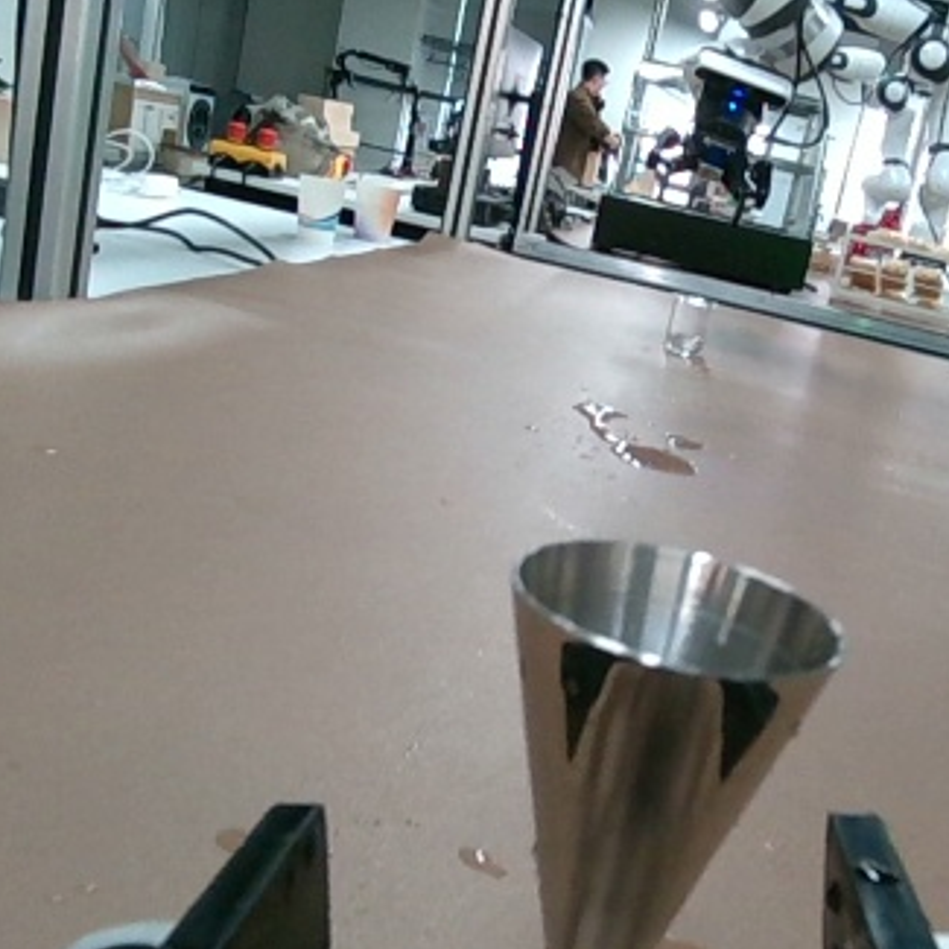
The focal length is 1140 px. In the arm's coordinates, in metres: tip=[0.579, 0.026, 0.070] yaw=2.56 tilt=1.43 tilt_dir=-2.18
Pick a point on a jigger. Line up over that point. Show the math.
Jigger: at (667, 757)
Where the gripper would land: (562, 945)
Error right in the image ≈ 0.008 m
Error up in the image ≈ -0.015 m (as if seen from straight overhead; perspective puts the point's pixel above the landing spot)
Image right, in the arm's axes = (cos(yaw), sin(yaw)) = (cos(2.56), sin(2.56)) = (-0.836, 0.549)
Image up, in the arm's axes = (-sin(yaw), cos(yaw)) = (-0.549, -0.836)
Move = error right * image right + error up * image up = 0.008 * (-0.836, 0.549) + (-0.015) * (-0.549, -0.836) = (0.002, 0.017) m
Goal = tip + move = (0.579, 0.026) + (0.002, 0.017) = (0.581, 0.043) m
Distance to move = sqrt(0.002^2 + 0.017^2) = 0.017 m
Lined up to begin with (within 0.02 m)? 0.017 < 0.02, so yes
